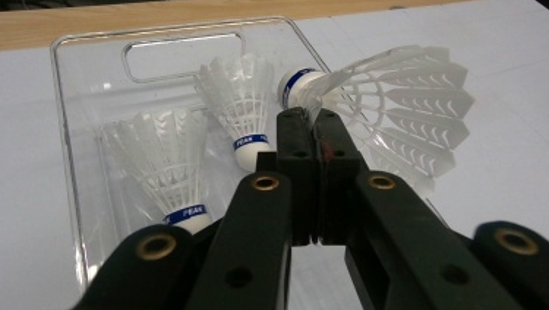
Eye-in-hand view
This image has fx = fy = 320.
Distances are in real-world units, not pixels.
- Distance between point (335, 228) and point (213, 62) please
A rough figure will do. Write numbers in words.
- Seven inches
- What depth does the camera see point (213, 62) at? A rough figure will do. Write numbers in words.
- Nine inches
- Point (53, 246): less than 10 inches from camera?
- Yes
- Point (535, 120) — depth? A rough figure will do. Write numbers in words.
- Thirteen inches
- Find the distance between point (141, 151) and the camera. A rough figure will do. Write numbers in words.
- Seven inches
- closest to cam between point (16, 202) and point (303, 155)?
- Point (303, 155)
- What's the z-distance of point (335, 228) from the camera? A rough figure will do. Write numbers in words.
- Four inches
